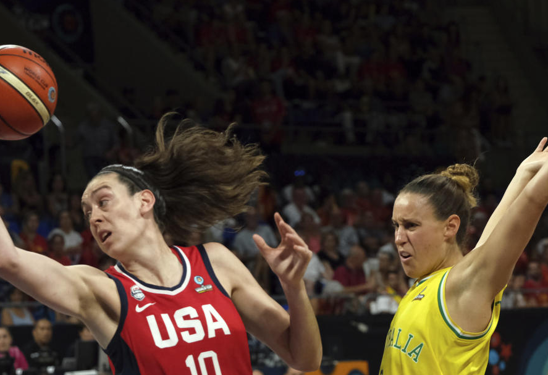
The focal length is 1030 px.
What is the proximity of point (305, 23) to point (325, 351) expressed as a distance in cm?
806

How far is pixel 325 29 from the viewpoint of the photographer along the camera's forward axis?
56.9ft

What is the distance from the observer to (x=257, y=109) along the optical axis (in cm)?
1488

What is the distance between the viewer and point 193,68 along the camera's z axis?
52.5 ft

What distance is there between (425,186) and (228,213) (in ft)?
2.46

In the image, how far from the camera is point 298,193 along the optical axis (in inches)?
510

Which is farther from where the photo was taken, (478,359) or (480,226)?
(480,226)

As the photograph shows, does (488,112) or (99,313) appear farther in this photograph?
(488,112)

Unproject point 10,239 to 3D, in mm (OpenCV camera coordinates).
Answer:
(-822, 162, 3228)

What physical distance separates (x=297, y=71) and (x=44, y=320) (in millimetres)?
8154

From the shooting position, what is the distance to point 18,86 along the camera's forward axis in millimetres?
3864

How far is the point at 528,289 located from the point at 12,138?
9.36 metres

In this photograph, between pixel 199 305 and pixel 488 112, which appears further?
pixel 488 112

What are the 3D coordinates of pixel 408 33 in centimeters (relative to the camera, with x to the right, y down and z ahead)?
(244, -278, 1859)

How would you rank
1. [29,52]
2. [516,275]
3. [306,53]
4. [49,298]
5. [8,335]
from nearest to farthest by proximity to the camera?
1. [49,298]
2. [29,52]
3. [8,335]
4. [516,275]
5. [306,53]

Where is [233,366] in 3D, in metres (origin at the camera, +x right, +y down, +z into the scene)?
(-0.13, 0.58, 3.35)

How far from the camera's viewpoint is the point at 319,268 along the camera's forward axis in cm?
1170

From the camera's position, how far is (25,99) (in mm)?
3882

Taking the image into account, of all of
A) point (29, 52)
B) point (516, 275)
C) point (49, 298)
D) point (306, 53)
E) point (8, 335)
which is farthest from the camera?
point (306, 53)

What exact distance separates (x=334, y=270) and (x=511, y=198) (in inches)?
325

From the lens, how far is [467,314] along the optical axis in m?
3.40

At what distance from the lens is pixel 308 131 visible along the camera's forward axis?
15806 millimetres

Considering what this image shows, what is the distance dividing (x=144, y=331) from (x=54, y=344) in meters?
6.28
